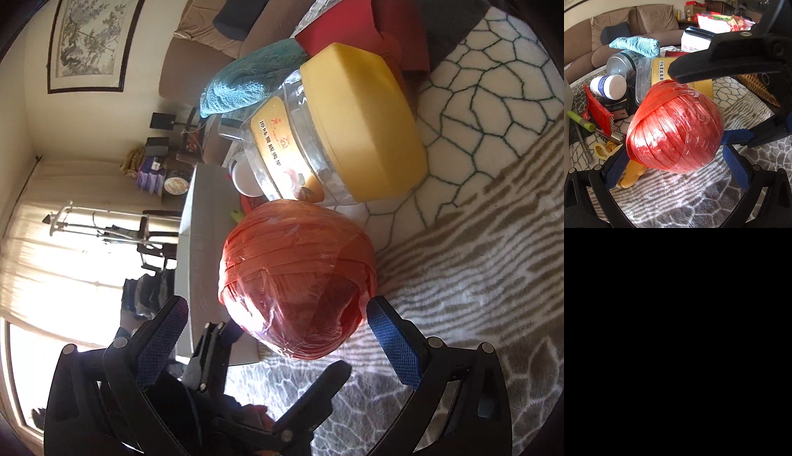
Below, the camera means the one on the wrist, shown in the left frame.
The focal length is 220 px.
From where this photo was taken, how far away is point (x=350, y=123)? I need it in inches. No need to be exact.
3 in
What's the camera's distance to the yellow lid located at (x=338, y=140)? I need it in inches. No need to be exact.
4 in
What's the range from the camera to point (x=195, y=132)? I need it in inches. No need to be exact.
53 in
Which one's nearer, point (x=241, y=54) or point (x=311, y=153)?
point (x=311, y=153)
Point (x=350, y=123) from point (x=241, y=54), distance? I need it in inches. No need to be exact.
46 in
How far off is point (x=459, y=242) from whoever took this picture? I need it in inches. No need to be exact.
4 in
